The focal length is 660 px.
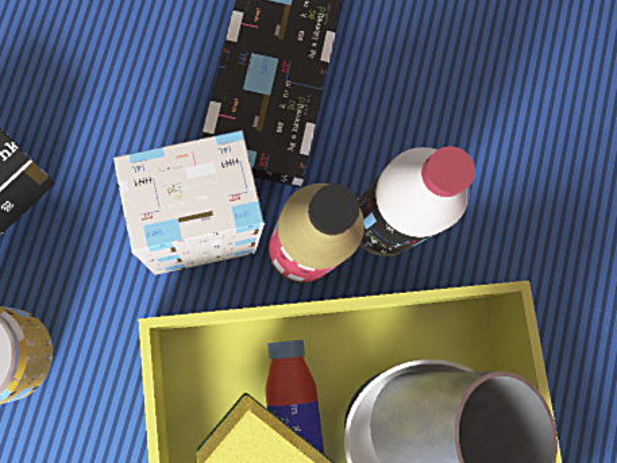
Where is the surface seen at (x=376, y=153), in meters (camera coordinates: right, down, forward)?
(0.060, -0.071, 0.612)

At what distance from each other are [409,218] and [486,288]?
10.3 cm

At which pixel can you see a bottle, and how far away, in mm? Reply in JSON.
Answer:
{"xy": [415, 199], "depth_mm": 453}

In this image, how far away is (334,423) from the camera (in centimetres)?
56.4

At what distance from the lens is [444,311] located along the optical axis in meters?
0.592

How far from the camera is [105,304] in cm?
55.9

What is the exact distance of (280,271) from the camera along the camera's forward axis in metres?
0.567

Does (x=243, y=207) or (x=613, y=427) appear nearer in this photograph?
(x=243, y=207)

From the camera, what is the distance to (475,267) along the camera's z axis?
60.5cm

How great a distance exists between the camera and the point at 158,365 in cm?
53.2

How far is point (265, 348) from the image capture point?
56.7 centimetres

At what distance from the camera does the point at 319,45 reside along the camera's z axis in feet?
1.934

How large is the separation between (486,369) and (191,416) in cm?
25.5

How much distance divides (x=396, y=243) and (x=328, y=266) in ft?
0.284

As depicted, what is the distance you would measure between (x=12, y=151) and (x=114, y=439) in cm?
25.3

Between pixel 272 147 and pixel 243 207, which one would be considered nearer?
pixel 243 207

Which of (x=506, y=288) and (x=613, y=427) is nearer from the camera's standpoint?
(x=506, y=288)

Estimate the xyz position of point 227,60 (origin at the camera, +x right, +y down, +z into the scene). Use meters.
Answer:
(-0.072, -0.152, 0.577)
